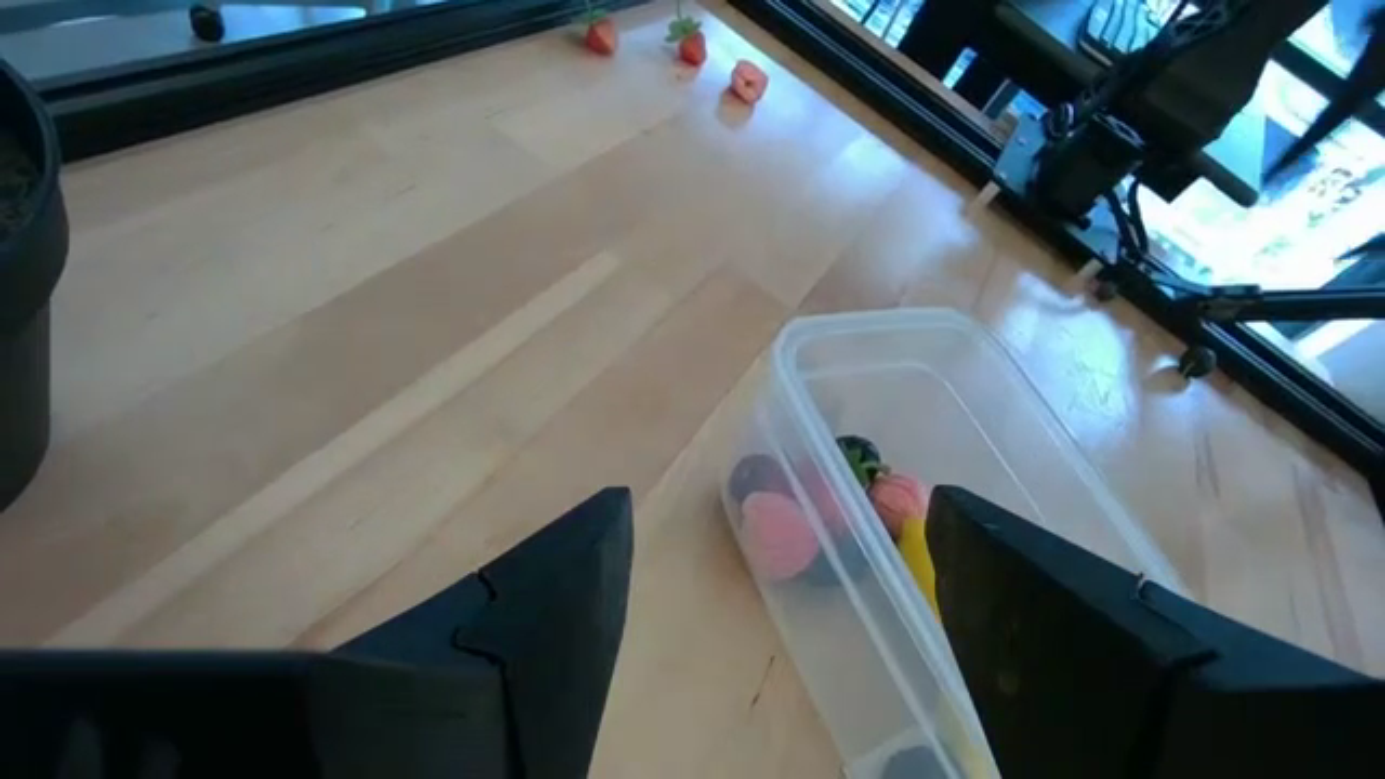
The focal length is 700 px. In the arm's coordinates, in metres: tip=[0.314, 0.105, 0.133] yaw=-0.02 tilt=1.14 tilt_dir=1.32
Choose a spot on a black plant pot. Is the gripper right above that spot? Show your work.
Black plant pot: at (35, 241)
Spot straight below the gripper: (515, 761)
Gap right in the image ≈ -0.135 m
Gap up in the image ≈ 0.058 m
Image right, in the arm's axes = (cos(yaw), sin(yaw)) = (cos(-0.02), sin(-0.02)) = (1.000, -0.020)
Image up, in the arm's axes = (-sin(yaw), cos(yaw)) = (0.020, 1.000)
Move = gap right × image right + gap up × image up = -0.135 × (1.000, -0.020) + 0.058 × (0.020, 1.000) = (-0.134, 0.061) m
Target = tip + move = (0.314, 0.105) + (-0.134, 0.061) = (0.180, 0.166) m
Length of the move = √((-0.134)² + 0.061²) = 0.147 m
Lined up (within 0.02 m)? 0.147 ≥ 0.02, so no
